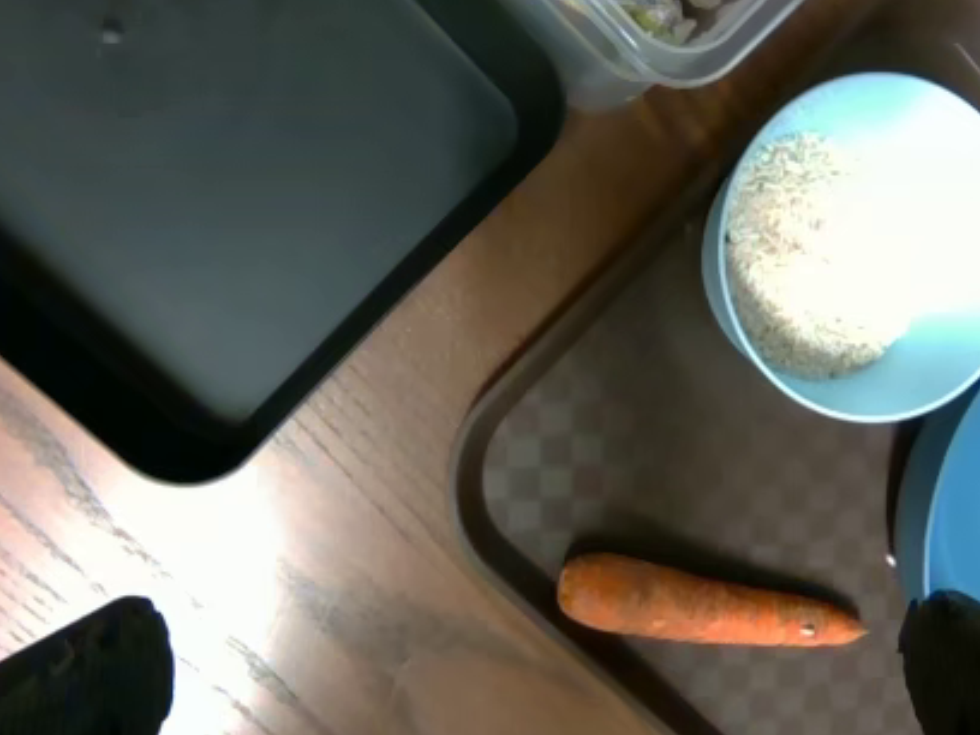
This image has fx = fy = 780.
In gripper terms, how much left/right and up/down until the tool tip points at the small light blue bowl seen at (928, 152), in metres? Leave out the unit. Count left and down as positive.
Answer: [-0.147, -0.015]
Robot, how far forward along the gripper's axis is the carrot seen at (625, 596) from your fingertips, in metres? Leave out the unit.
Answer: 0.144
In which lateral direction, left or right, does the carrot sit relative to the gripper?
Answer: right
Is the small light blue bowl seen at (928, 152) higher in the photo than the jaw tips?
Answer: yes
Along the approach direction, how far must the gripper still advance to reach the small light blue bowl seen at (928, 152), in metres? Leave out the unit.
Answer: 0.222
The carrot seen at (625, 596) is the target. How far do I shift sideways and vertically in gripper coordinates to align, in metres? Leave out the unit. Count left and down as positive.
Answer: [-0.034, 0.127]
